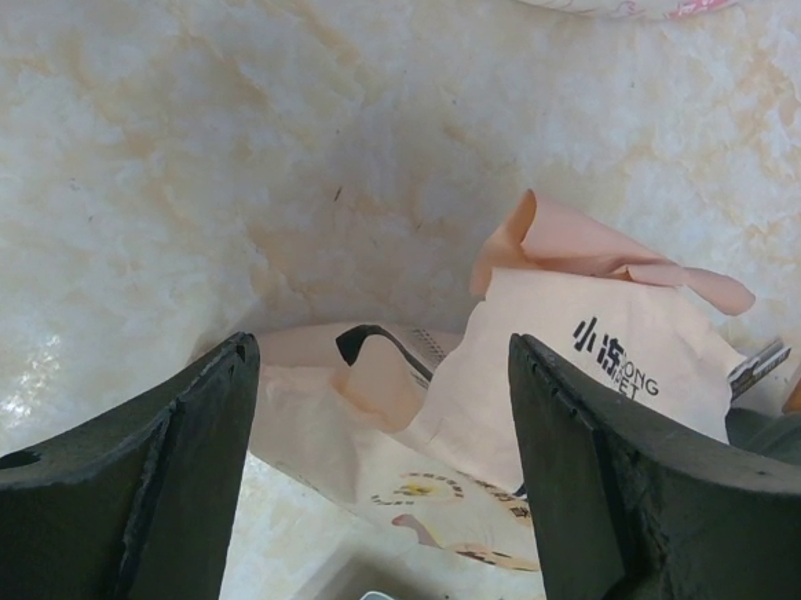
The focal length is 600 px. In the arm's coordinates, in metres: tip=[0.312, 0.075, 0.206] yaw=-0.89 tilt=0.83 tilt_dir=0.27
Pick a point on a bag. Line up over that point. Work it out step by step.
Bag: pixel (427, 431)
Where the gripper would land: (242, 267)
Offset right in the picture ≈ 0.018 m
Offset up in the picture ≈ -0.027 m
Picture right, in the arm's axes = (cos(yaw), sin(yaw)) = (cos(-0.89), sin(-0.89)) = (0.629, -0.777)
Picture up, in the arm's axes = (-sin(yaw), cos(yaw)) = (0.777, 0.629)
Move = offset right * picture right + offset up * picture up = 0.018 * (0.629, -0.777) + (-0.027) * (0.777, 0.629) = (-0.010, -0.031) m
New position = tip + move = (0.312, 0.075) + (-0.010, -0.031) = (0.302, 0.044) m
Length of the move = sqrt((-0.010)^2 + (-0.031)^2) = 0.033 m
Lined up already (within 0.02 m)? 0.033 >= 0.02, so no
